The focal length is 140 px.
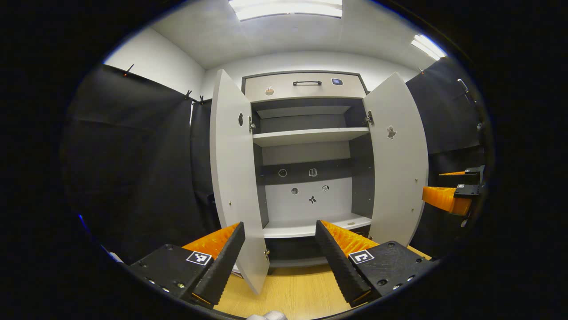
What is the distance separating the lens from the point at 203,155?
3.305ft

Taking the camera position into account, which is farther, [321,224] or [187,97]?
[187,97]

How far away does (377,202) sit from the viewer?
434 millimetres

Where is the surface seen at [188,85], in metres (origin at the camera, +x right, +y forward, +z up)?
(-1.224, 1.265, 1.126)

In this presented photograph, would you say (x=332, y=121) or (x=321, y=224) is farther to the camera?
(x=332, y=121)

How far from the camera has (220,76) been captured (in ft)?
0.816

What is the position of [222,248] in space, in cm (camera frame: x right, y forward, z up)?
(-4.8, 8.6, -7.7)

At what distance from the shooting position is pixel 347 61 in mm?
1509

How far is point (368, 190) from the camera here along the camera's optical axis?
52.8 cm

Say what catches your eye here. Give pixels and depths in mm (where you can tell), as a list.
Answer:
- shoe cabinet (306,138)
- dark handle (307,82): 491 mm

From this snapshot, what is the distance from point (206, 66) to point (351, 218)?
2674mm

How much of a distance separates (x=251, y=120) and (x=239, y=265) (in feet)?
1.780

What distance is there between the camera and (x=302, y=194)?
75.7 centimetres

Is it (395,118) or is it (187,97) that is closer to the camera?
(395,118)

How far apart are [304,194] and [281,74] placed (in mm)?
686

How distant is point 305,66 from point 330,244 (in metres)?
2.165

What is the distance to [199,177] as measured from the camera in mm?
995

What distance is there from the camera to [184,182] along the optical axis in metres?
0.873
